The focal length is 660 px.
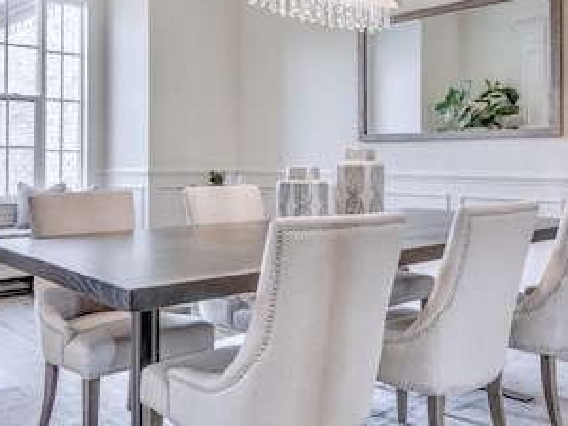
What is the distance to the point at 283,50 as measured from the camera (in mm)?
5479

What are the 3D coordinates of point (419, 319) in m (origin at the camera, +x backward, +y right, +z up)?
(-2.08, 0.41, -0.32)

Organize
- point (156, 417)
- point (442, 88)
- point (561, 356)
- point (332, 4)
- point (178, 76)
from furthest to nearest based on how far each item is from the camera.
point (178, 76) → point (442, 88) → point (561, 356) → point (332, 4) → point (156, 417)

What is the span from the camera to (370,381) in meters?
1.81

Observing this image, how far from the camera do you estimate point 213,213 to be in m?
3.14

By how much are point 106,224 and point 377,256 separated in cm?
144

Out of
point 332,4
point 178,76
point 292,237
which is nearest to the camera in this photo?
point 292,237

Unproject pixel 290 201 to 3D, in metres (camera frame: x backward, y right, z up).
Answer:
(-2.52, 0.02, 0.05)

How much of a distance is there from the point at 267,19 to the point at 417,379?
13.8 feet

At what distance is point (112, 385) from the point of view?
3059mm

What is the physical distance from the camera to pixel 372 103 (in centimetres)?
472

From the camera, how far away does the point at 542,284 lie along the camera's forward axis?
249 centimetres

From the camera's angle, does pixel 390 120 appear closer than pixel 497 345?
No

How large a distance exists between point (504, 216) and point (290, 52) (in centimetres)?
370

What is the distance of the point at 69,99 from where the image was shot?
226 inches

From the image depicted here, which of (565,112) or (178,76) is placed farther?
(178,76)

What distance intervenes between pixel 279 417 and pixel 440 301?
2.11ft

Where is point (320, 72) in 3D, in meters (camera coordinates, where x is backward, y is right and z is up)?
(-5.14, 0.28, 1.10)

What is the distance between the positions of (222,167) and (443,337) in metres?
4.13

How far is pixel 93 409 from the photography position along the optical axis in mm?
2125

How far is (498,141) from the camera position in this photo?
407 cm

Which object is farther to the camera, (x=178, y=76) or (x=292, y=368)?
(x=178, y=76)

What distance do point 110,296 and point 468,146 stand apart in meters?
3.12
